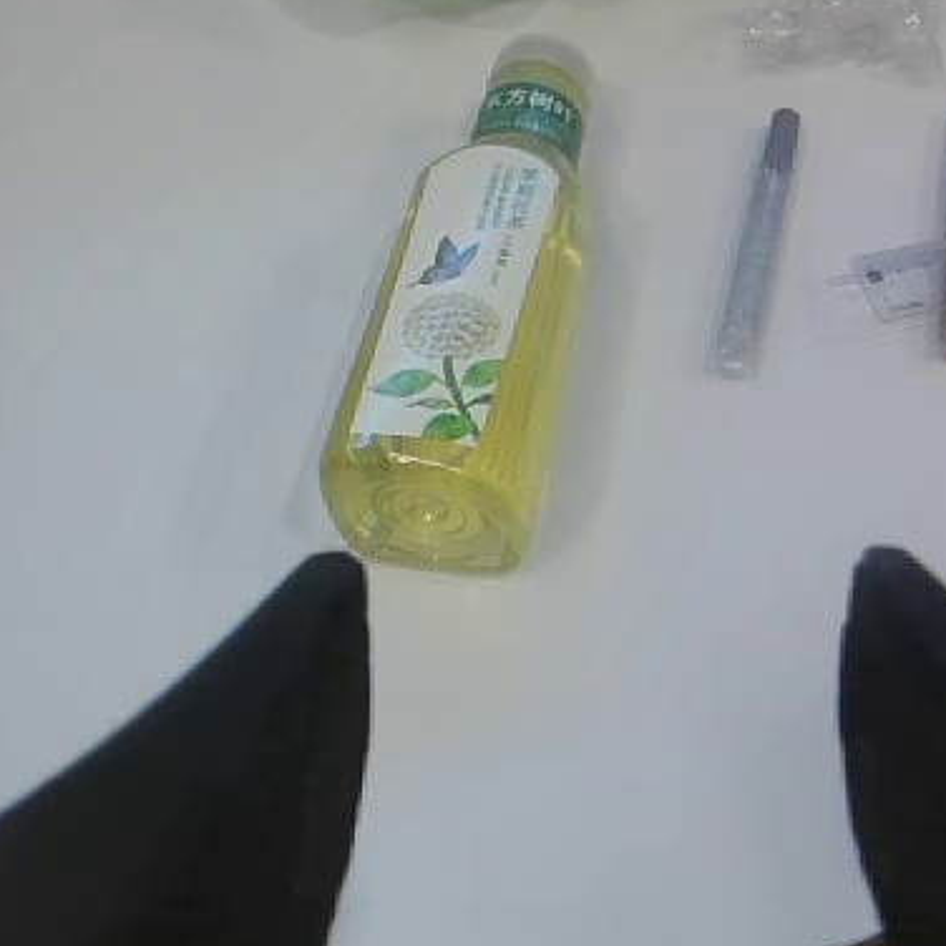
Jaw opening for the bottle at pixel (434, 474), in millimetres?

roughly 63 millimeters

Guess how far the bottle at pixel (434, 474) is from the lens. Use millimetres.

roughly 347 millimeters

